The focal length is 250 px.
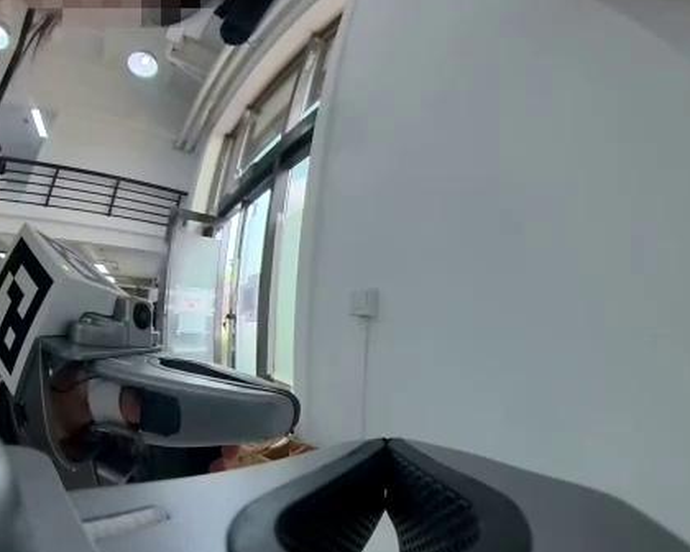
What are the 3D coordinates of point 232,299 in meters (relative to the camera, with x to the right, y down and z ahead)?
(-1.181, 0.223, 2.577)

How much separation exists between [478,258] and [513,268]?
0.287 feet

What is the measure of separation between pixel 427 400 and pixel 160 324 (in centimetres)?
332.6

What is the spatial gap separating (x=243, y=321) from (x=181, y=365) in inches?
94.09

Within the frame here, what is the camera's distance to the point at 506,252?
499 mm

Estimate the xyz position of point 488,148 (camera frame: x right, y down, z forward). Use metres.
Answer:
(0.363, -0.354, 0.575)

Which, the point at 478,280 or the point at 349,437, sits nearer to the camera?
the point at 478,280

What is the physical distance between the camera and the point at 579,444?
0.950 ft

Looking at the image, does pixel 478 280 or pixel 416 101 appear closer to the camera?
pixel 478 280

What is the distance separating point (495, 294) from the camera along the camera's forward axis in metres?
0.500

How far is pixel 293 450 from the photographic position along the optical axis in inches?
22.56

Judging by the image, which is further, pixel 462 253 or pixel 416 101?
pixel 416 101

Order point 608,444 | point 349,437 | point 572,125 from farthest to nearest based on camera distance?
point 349,437, point 572,125, point 608,444

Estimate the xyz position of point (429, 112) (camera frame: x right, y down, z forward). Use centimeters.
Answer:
(25.4, -54.8, 74.0)

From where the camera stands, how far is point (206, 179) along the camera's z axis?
4123 millimetres

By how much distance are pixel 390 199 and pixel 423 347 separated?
471 mm

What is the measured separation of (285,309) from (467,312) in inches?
58.65

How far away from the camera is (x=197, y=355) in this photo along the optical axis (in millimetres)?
2939

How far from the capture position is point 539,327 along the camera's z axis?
16.28 inches

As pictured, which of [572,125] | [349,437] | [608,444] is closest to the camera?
[608,444]

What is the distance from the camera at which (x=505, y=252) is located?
1.647 ft

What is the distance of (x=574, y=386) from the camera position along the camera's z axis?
1.093 ft

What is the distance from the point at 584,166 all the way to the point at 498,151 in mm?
216
